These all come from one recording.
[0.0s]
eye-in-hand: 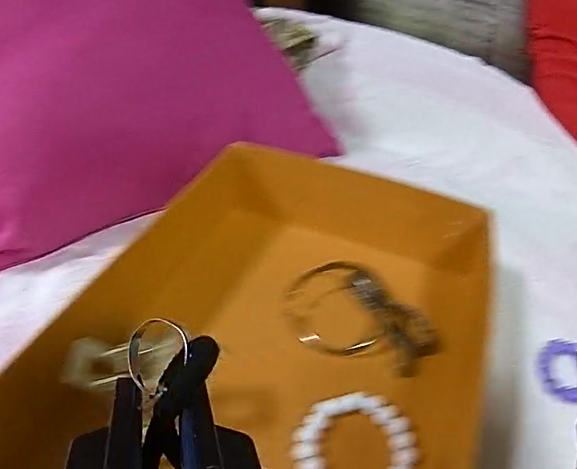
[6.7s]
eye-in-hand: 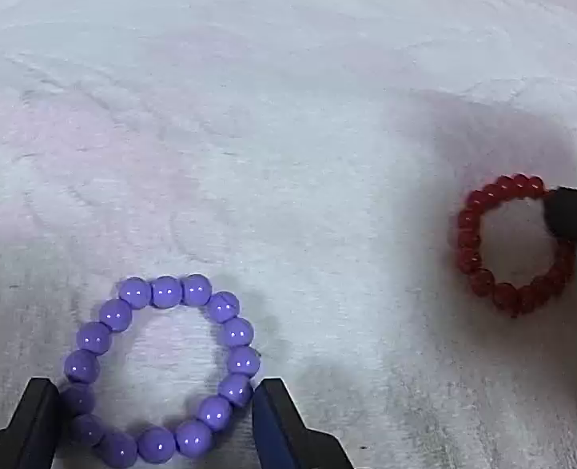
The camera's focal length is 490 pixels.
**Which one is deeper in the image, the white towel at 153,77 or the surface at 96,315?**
The white towel at 153,77, by depth.

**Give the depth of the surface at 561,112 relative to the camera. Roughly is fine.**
Maybe 25 centimetres.

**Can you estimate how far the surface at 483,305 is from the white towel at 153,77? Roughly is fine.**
approx 16 centimetres

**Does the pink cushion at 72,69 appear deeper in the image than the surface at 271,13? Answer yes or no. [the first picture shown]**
No

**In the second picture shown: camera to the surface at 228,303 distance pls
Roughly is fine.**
Approximately 14 centimetres.

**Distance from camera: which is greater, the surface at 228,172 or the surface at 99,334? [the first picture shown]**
The surface at 228,172 lies farther out.

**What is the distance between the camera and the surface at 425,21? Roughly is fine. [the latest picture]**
Maybe 30 centimetres.

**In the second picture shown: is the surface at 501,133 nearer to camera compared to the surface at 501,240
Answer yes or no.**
No

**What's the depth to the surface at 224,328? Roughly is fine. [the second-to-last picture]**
The camera is 29 centimetres from the surface at 224,328.

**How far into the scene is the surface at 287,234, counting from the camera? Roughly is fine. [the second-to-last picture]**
38 centimetres from the camera.

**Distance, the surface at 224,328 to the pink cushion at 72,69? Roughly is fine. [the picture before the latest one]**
Looks like 21 centimetres.

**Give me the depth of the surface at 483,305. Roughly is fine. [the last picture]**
About 16 centimetres.

